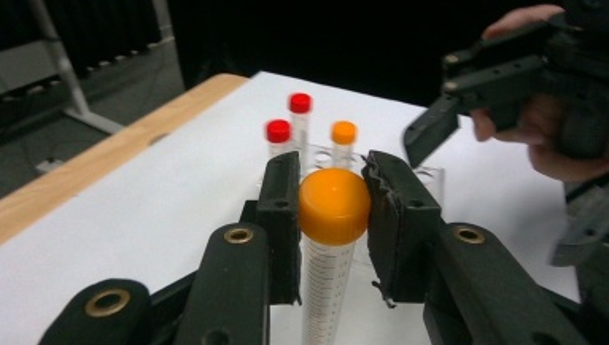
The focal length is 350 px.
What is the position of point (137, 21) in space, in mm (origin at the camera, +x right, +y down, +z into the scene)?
(-1124, -1018, 2291)

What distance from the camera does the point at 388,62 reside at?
102.2 centimetres

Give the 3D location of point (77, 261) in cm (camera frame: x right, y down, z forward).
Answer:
(-21.3, 8.3, 31.9)

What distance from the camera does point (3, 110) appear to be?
1757 mm

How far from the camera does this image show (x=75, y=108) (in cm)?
164.2

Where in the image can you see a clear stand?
(431, 177)

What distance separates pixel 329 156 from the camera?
1.125 feet

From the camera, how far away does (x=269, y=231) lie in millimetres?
77

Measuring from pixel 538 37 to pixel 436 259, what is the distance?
186 mm

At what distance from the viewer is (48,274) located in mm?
307

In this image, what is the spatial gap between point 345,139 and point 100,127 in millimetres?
1641

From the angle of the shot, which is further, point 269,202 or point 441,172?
point 441,172

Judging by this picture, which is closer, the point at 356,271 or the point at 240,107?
the point at 356,271

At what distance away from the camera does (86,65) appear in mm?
2088

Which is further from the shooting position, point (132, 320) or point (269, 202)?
point (269, 202)

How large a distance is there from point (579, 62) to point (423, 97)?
892 millimetres

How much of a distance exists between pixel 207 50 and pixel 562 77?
1481mm

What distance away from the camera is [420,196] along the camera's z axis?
7.7 centimetres
